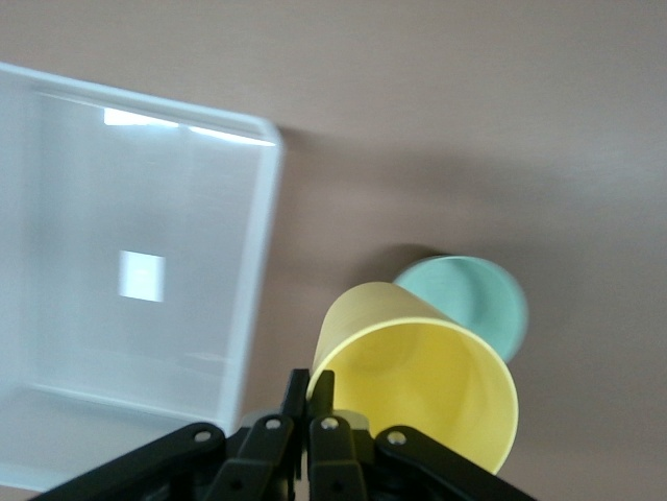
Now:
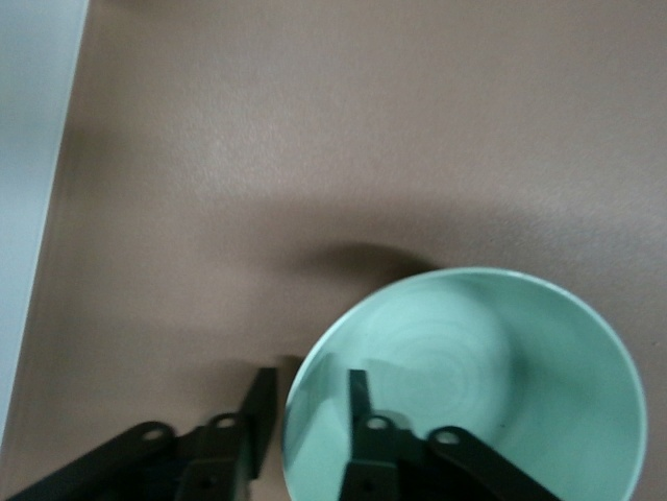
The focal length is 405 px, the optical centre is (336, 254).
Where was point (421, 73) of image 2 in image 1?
[427, 166]
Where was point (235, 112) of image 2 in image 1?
[345, 190]
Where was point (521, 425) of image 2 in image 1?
[482, 319]
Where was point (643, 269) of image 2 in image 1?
[536, 244]
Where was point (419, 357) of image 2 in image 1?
[433, 291]
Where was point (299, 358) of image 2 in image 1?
hidden
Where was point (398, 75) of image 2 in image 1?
[417, 167]
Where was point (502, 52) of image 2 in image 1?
[464, 153]
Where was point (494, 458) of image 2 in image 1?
on the gripper
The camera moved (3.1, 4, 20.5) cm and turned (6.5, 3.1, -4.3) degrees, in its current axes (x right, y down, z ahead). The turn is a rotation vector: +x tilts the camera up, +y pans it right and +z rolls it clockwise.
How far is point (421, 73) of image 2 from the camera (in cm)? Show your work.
Same point in image 1: (427, 166)
Lens distortion: small
With the camera's turn undone = (427, 166) rotated by (-6.5, -3.1, 4.3) degrees = (407, 220)
Shift in y = 220 - 73 = 147 px
Pixels from centre = 220 - 254 = -34 px
Depth = (focal length * move down - pixels from centre * move ahead) / shift = (405 * 4 - (-34) * 20.5) / 147 = (1620 - (-697)) / 147 = 2317 / 147 = 15.8 cm
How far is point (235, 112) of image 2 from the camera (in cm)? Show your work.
Same point in image 1: (345, 190)
Lens distortion: small
With the camera's turn undone = (345, 190) rotated by (-6.5, -3.1, 4.3) degrees = (326, 236)
Shift in y = 236 - 112 = 124 px
Pixels from centre = 236 - 254 = -18 px
Depth = (focal length * move down - pixels from centre * move ahead) / shift = (405 * 4 - (-18) * 20.5) / 124 = (1620 - (-369)) / 124 = 1989 / 124 = 16.0 cm
